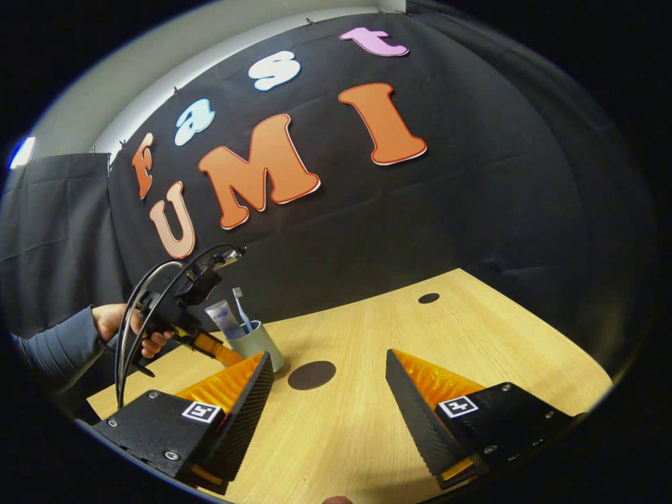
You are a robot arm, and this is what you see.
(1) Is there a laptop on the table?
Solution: No, there is not.
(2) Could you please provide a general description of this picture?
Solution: A wide-angle view shows gripper jaws over a light wooden table, where a hand holds another device beside a cup containing a toothbrush and a tube, with large decorative letters on a black curtain behind.
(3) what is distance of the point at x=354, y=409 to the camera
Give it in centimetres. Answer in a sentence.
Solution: The distance between the lens and the point at x=354, y=409 is 21.6cm.
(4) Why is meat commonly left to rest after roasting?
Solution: Resting allows the juices to redistribute so that the meat remains moist when it is carved.
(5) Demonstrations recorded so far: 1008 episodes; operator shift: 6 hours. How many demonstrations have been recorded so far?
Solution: 1008 episodes.
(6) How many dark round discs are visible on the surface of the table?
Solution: Two dark discs.
